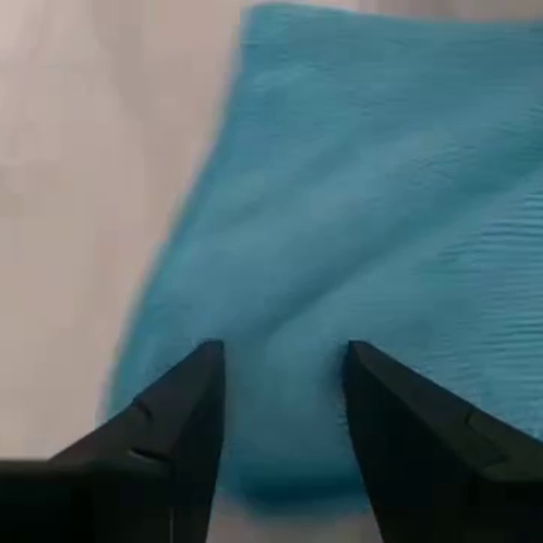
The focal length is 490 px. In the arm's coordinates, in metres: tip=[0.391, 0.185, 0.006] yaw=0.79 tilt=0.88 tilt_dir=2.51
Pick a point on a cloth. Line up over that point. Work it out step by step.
Cloth: pixel (284, 379)
Spot straight below the gripper: (293, 368)
Error right in the image ≈ -0.003 m
Error up in the image ≈ -0.003 m
Image right, in the arm's axes = (cos(yaw), sin(yaw)) = (cos(0.79), sin(0.79)) = (0.704, 0.710)
Image up, in the arm's axes = (-sin(yaw), cos(yaw)) = (-0.710, 0.704)
Move = error right × image right + error up × image up = -0.003 × (0.704, 0.710) + (-0.003) × (-0.710, 0.704) = (0.000, -0.004) m
New position = tip + move = (0.391, 0.185) + (0.000, -0.004) = (0.391, 0.181) m
Distance to move = √(0.000² + (-0.004)²) = 0.004 m
Lined up before the move (within 0.02 m)? 0.004 < 0.02, so yes
